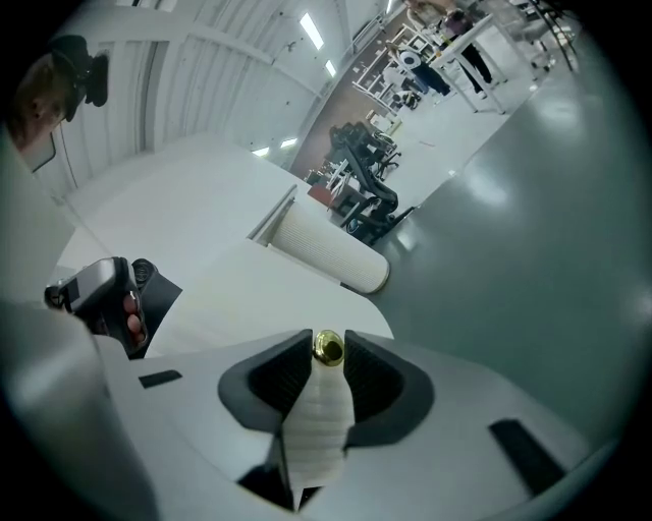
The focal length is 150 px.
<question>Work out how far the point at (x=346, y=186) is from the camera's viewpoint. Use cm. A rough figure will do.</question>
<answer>153</answer>
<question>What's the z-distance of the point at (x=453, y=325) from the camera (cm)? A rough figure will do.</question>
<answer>43</answer>
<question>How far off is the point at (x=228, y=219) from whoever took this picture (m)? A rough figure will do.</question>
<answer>1.02</answer>
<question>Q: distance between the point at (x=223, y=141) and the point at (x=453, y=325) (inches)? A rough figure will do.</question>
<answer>113</answer>
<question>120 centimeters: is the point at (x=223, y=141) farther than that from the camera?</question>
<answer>Yes</answer>
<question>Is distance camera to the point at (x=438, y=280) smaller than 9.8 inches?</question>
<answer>No</answer>
